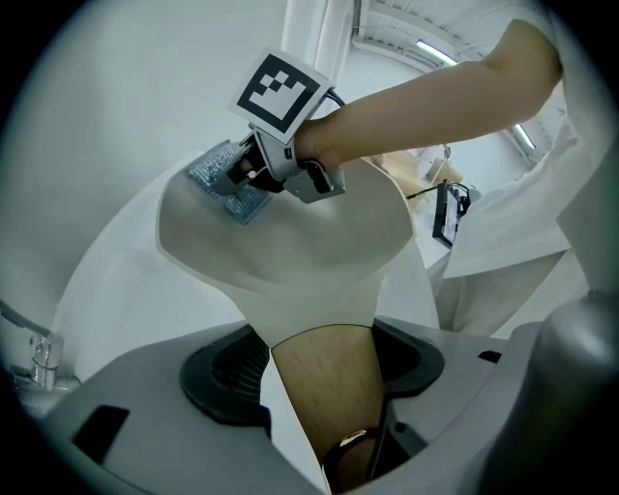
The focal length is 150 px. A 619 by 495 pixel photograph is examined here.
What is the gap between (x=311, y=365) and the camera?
74mm

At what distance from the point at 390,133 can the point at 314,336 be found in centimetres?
16.6

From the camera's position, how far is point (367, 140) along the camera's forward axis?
0.356 feet

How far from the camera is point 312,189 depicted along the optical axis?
17.3 cm

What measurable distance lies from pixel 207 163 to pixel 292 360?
273 millimetres

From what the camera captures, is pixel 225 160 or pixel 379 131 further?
pixel 225 160

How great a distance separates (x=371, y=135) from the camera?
0.337ft

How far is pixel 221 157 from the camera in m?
0.19

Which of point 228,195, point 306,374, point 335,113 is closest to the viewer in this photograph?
point 306,374

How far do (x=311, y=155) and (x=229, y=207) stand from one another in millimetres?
154

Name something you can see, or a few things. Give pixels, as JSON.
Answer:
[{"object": "wooden handle", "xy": [323, 412]}]

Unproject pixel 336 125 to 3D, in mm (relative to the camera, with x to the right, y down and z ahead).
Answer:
(21, -108, 105)

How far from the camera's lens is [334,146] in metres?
0.12

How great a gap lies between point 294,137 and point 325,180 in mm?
60

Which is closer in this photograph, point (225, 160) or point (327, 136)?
point (327, 136)

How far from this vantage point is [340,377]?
7.1cm

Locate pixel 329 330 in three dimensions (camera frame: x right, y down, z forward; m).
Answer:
(0.011, 0.052, 0.085)

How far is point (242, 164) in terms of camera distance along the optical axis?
5.68 inches
